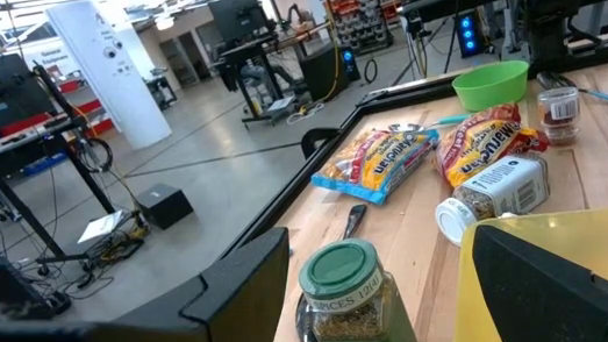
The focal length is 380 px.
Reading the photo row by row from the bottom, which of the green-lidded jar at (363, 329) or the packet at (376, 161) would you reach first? The green-lidded jar.
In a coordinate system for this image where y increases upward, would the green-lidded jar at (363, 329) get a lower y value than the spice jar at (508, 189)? Yes.
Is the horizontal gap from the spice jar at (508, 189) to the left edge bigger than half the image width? Yes.
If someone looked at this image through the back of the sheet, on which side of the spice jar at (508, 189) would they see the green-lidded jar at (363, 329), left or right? Right.
